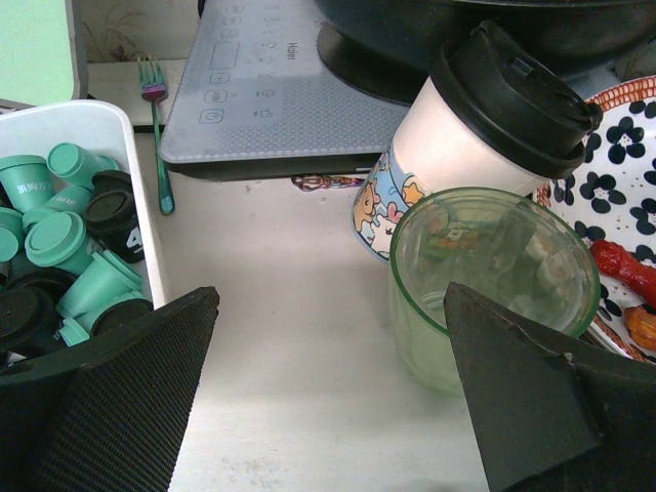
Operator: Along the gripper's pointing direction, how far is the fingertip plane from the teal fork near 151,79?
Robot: 0.307 m
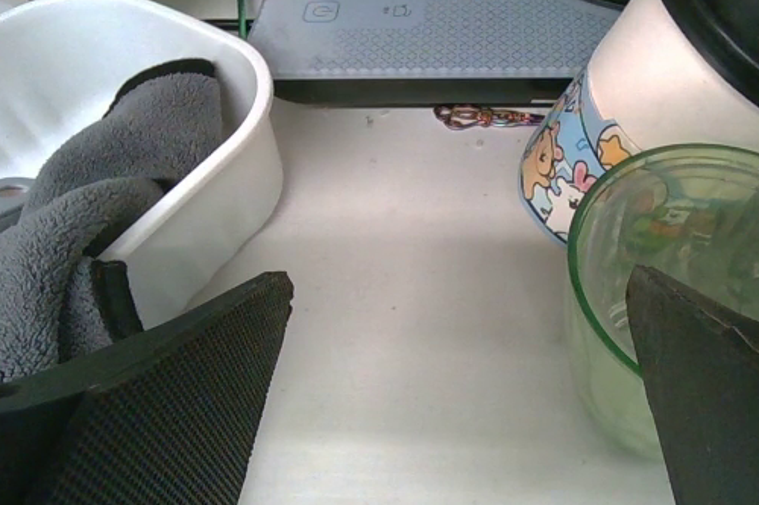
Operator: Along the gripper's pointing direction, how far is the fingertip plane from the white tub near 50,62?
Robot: 0.168 m
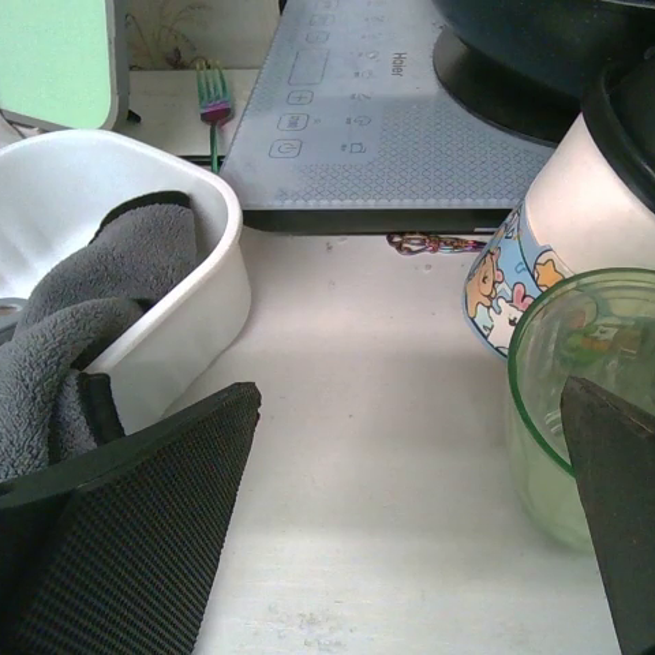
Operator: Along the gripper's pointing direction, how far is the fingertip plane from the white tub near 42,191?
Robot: 0.168 m
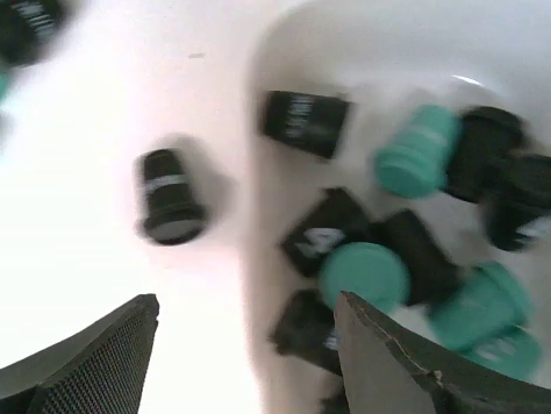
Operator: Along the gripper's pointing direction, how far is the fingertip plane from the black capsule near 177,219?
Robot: 0.070 m
